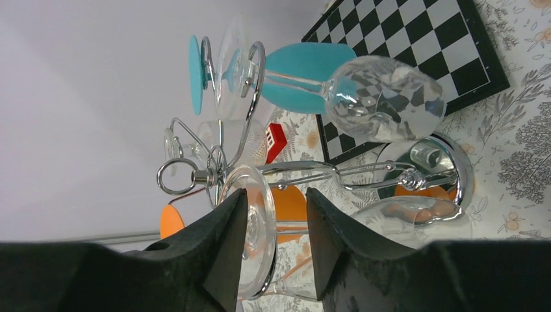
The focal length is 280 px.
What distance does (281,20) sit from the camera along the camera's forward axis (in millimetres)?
622

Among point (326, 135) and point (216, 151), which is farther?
point (326, 135)

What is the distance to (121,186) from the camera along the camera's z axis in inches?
31.86

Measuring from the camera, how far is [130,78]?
595mm

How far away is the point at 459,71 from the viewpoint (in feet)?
1.169

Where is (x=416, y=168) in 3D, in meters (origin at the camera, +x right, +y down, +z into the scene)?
(0.200, 0.013, 0.404)

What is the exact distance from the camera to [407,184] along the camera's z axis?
1.348 feet

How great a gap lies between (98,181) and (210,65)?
0.698 metres

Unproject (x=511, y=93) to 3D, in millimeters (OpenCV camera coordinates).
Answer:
(278, -78, 330)

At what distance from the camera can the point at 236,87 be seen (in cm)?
18.8

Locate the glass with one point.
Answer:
[256, 214]

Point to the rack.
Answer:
(203, 175)

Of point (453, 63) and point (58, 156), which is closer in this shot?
point (453, 63)

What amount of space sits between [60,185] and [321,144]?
0.681 metres

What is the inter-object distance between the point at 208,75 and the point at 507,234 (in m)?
0.380

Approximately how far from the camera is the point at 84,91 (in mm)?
579

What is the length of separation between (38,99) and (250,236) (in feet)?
2.092

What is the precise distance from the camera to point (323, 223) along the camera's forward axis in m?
0.101

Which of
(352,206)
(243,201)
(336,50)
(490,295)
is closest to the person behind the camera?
(490,295)
